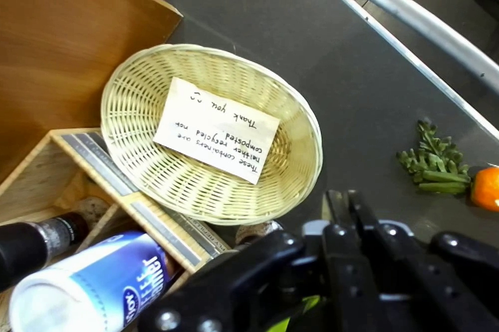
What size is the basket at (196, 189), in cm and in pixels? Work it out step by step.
True size ≈ 24.2 cm
Edge pixels: (103, 91), (317, 178)
Apparent size = sqrt((317 - 103)^2 + (178 - 91)^2) = 231 px
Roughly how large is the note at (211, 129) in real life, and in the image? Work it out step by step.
True size ≈ 12.7 cm
Edge pixels: (164, 110), (268, 152)
Apparent size = sqrt((268 - 164)^2 + (152 - 110)^2) = 112 px
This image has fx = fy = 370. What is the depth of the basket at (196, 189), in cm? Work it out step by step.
Distance = focal length * true size / apparent size = 370 * 24.2 / 231 = 38.8 cm
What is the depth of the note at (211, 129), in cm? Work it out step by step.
Distance = focal length * true size / apparent size = 370 * 12.7 / 112 = 42.0 cm
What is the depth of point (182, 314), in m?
0.087
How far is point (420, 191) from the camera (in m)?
0.379
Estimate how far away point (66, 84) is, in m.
0.338
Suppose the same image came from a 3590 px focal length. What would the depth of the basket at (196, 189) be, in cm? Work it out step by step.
Distance = focal length * true size / apparent size = 3590 * 24.2 / 231 = 376.1 cm
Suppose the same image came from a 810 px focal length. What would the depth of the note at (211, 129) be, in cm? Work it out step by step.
Distance = focal length * true size / apparent size = 810 * 12.7 / 112 = 91.8 cm
